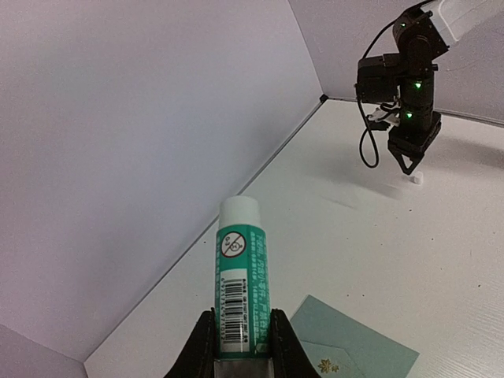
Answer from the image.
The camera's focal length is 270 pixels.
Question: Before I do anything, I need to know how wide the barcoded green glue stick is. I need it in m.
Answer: My estimate is 0.018 m.

